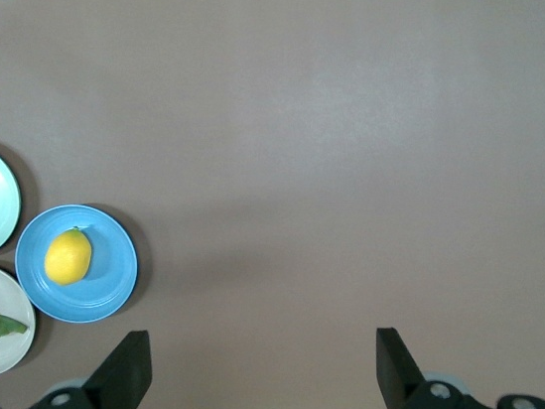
estimated depth of the spot at pixel x=26, y=191 ... 65.3 centimeters
the spot at pixel x=527, y=125 depth estimate ... 60.0 centimeters
sensor-to-spot at pixel x=503, y=47 distance ... 58.6 centimeters
